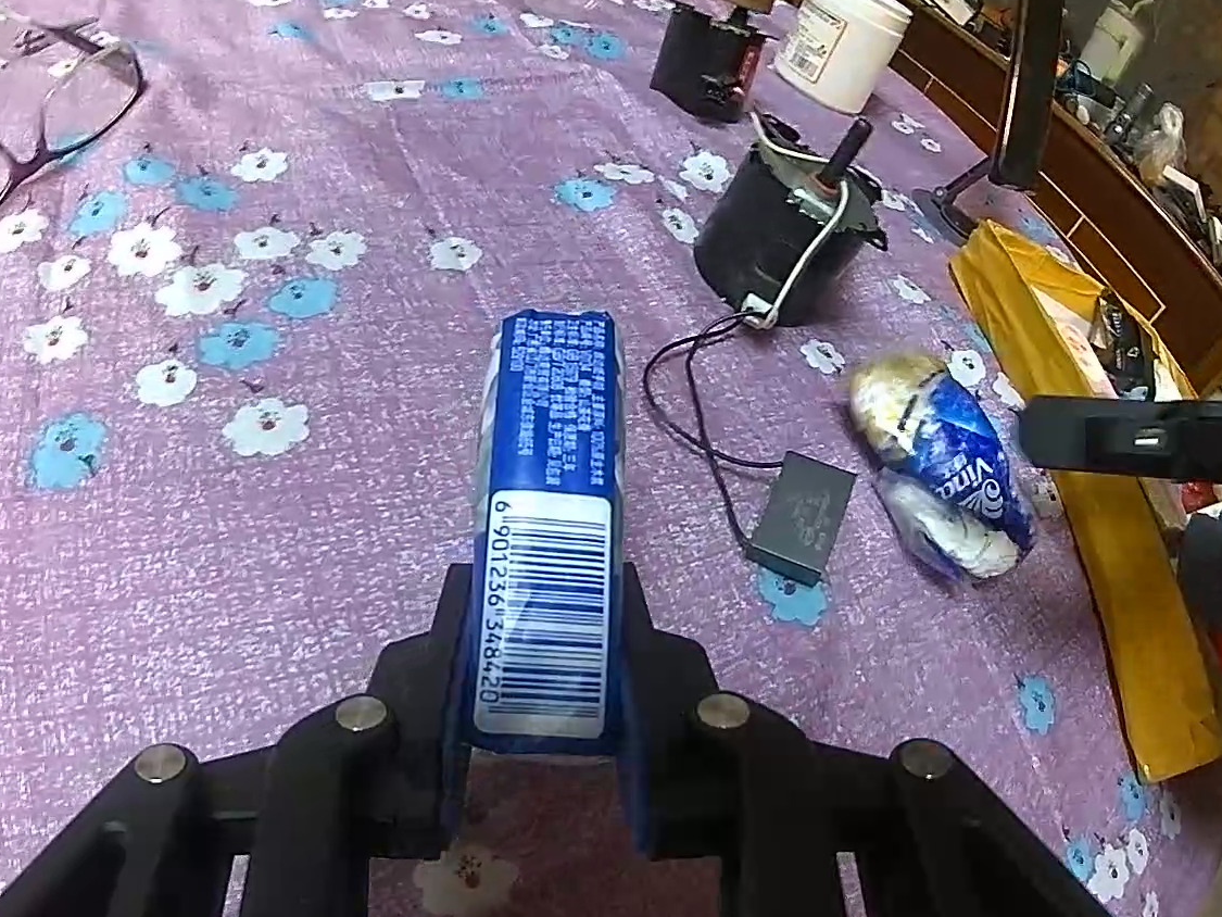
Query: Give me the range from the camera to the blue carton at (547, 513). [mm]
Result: 97 millimeters
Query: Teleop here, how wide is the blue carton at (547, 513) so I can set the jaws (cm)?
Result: 2.1 centimeters
